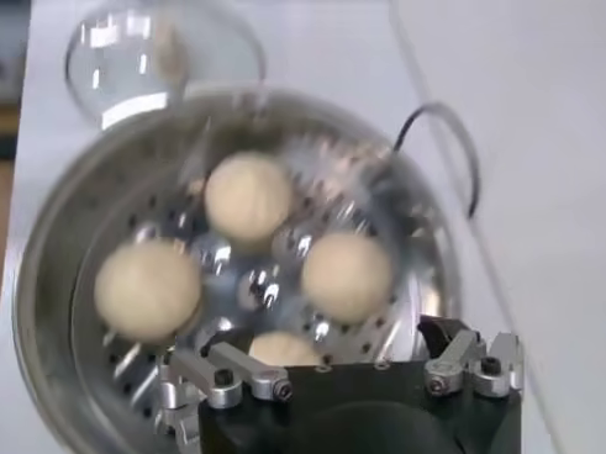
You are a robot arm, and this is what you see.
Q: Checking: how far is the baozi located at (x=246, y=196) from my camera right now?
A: Roughly 33.3 centimetres
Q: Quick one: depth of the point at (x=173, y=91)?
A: Roughly 59.2 centimetres
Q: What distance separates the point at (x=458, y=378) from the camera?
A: Roughly 14.7 centimetres
